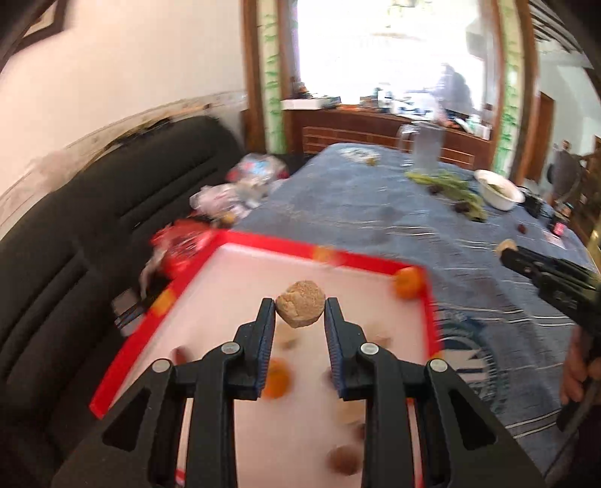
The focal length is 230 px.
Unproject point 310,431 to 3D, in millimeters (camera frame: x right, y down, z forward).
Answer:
(9, 137, 131)

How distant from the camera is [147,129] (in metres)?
0.830

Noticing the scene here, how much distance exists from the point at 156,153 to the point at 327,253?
0.923 m

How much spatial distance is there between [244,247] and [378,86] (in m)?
1.319

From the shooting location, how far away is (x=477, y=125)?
31.33 inches

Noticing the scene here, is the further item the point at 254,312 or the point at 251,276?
the point at 251,276

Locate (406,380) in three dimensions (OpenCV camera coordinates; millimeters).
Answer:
(37, 45, 63)

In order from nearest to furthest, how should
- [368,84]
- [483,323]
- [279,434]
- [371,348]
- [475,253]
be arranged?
[371,348]
[279,434]
[483,323]
[475,253]
[368,84]

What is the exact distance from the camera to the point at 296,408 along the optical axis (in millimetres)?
147

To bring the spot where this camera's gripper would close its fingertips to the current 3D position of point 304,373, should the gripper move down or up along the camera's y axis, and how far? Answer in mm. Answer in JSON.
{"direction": "down", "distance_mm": 70}

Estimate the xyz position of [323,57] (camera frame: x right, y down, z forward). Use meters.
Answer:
(0.159, -1.174, 1.062)

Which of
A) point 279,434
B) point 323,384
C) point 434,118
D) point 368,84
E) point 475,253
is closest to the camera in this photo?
point 279,434

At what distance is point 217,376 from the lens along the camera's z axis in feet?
0.204

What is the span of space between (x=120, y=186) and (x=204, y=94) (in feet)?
2.896

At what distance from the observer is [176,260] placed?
65.0 centimetres

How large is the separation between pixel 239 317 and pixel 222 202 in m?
0.688

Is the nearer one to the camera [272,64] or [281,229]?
[281,229]

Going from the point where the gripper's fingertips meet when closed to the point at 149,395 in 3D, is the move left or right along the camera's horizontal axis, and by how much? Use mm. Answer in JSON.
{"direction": "left", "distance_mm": 48}

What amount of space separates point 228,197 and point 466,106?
1.376m

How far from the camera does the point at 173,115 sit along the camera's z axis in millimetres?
963

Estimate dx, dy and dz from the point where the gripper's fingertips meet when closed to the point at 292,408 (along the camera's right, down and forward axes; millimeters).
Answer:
(-4, 89, 16)

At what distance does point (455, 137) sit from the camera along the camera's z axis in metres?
0.884

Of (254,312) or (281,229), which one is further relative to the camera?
(281,229)

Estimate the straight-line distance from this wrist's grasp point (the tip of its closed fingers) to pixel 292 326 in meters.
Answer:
0.016

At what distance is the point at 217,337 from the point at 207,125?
1168mm

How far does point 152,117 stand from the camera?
2.870 ft

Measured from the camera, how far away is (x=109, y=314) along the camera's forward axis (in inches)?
21.85
